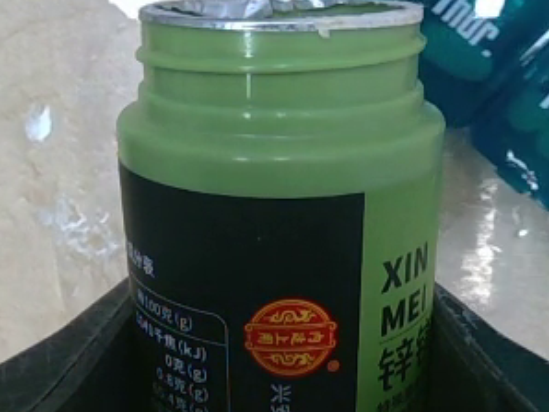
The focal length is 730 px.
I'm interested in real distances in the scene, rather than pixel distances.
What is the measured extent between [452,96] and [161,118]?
0.079m

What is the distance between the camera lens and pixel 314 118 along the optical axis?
3.52 inches

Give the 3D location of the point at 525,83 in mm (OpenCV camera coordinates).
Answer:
(53, -26, 151)

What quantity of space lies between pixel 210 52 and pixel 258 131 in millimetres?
11

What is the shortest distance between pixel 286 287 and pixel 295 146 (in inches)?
0.74

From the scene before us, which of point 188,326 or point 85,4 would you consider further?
point 85,4

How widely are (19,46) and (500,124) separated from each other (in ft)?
0.404

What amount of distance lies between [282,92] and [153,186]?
22mm

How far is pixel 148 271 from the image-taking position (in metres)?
0.104

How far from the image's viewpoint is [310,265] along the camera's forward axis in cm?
9.4

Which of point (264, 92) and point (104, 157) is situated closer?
point (264, 92)

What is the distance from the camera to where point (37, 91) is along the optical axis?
0.635 feet

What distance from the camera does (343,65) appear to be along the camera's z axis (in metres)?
0.088

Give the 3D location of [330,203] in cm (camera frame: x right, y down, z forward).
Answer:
(0.7, 0.0, 9.1)

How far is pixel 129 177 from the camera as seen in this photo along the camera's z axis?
0.334 ft

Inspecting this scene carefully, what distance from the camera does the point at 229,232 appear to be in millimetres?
93

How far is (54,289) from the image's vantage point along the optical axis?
8.33 inches

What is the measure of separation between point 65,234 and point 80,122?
0.108 ft

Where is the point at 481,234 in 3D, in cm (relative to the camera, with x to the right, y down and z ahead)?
(5.4, 0.7, 18.7)

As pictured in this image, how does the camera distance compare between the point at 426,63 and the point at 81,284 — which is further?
the point at 81,284

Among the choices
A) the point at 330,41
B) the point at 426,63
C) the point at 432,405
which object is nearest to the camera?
the point at 330,41

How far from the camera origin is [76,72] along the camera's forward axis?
0.624 feet

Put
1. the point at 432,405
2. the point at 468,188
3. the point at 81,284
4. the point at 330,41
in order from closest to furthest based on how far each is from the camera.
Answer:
the point at 330,41
the point at 432,405
the point at 468,188
the point at 81,284
